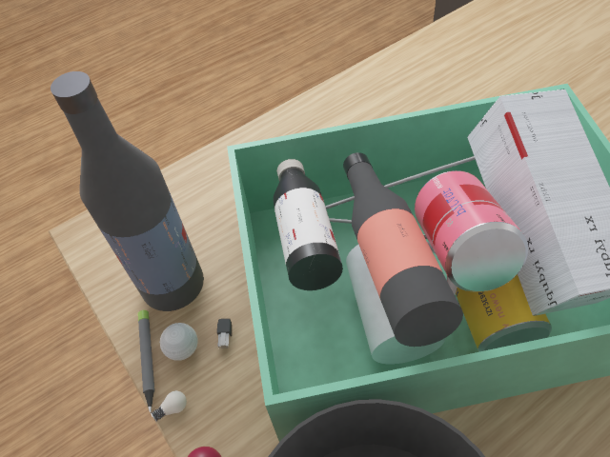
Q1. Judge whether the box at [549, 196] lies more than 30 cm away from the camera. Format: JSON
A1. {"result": true}

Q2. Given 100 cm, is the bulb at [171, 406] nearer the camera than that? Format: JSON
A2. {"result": true}

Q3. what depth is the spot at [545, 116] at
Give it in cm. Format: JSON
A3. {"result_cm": 53.6}

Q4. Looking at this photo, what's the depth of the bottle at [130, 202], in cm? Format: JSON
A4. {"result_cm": 50.2}

